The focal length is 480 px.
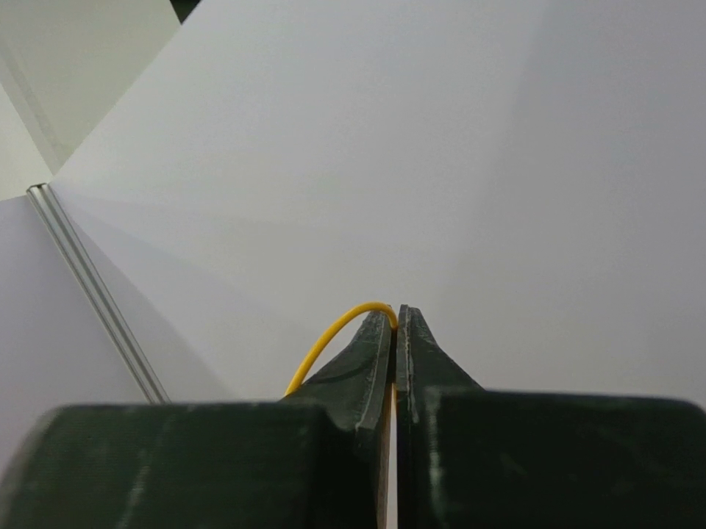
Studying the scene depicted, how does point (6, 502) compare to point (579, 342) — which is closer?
point (6, 502)

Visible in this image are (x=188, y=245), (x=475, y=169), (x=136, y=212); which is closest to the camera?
(x=475, y=169)

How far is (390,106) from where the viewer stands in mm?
456

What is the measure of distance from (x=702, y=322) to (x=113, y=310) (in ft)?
3.461

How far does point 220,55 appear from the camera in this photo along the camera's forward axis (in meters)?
0.576

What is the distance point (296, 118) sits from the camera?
53.7 centimetres

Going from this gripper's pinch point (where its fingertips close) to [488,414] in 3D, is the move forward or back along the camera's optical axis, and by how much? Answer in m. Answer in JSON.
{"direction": "back", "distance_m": 0.116}

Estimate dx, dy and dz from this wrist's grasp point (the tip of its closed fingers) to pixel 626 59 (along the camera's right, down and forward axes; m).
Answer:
(0.183, -0.163, 0.172)

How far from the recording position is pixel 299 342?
69.1 cm

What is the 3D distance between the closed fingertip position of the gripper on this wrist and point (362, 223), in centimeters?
38.9

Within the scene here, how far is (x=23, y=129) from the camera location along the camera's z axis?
1286 millimetres

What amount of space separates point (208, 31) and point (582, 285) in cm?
50.4

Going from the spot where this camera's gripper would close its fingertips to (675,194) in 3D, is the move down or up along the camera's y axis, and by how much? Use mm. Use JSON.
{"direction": "up", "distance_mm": 69}

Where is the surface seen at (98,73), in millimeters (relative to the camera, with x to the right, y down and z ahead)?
(-729, -549, 1418)

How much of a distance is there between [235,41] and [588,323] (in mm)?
485

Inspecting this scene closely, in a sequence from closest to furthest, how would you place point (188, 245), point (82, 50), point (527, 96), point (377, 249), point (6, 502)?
point (6, 502) < point (527, 96) < point (377, 249) < point (188, 245) < point (82, 50)

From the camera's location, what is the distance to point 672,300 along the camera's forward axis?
14.03 inches

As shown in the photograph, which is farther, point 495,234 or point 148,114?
point 148,114

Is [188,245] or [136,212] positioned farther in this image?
[136,212]

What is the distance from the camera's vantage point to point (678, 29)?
0.296m

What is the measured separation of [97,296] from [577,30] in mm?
1027

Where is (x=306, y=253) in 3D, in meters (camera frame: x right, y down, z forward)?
(-0.058, -0.015, 0.611)

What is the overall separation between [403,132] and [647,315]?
0.896 ft

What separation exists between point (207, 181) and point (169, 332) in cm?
38.3

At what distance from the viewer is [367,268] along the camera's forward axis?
55.4 centimetres

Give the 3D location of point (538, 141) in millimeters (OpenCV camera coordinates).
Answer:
(154, -102, 380)

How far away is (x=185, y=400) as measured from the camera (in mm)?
1017
